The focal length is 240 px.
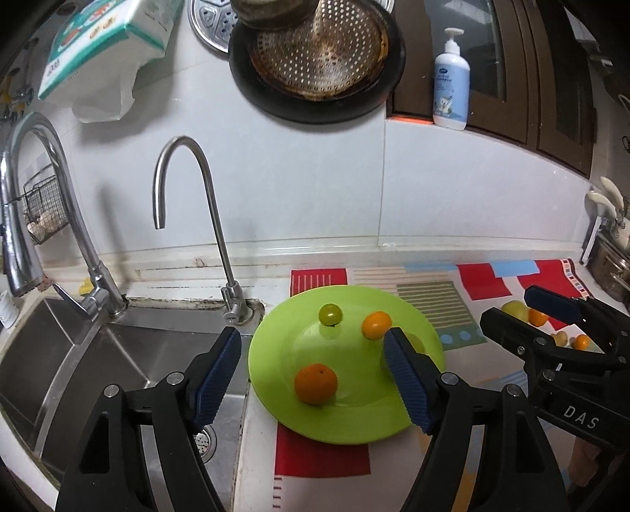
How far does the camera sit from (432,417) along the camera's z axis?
6.1 cm

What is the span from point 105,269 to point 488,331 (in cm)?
52.5

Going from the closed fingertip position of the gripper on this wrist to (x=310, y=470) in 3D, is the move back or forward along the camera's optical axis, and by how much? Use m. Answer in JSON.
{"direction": "forward", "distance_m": 0.025}

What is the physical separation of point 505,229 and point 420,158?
254 millimetres

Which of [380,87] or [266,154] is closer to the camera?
[380,87]

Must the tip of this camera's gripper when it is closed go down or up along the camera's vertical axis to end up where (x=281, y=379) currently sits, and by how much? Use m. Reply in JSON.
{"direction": "down", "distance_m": 0.081}

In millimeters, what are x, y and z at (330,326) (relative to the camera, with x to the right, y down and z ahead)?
(24, 74, 300)

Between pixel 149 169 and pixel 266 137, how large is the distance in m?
0.207

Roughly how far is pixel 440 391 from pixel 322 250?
330 millimetres

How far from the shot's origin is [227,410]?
22.1 centimetres

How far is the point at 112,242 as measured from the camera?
382 millimetres

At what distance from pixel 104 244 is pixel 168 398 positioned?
1.730ft

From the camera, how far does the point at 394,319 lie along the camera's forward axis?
295 mm

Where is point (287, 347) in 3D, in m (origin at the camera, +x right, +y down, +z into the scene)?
(-0.029, 0.093, 0.272)

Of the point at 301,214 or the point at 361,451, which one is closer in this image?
the point at 361,451

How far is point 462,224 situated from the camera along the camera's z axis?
1.217 feet

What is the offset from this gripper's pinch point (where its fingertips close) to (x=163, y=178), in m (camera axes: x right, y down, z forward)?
(-0.103, -0.097, 0.007)

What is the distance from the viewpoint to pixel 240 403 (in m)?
0.228

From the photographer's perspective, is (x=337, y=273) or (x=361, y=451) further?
(x=337, y=273)

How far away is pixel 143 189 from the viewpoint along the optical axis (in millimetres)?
328

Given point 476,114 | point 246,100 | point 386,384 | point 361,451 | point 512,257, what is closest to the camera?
point 361,451

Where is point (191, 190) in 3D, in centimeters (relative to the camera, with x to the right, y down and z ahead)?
(-19.2, -12.2, 33.7)

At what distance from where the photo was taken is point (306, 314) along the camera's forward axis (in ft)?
1.022

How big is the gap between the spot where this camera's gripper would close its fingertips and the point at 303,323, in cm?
17.6

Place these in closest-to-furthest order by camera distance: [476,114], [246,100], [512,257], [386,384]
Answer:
[386,384], [246,100], [476,114], [512,257]

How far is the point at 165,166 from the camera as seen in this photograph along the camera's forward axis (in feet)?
0.454

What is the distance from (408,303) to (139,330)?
0.431 meters
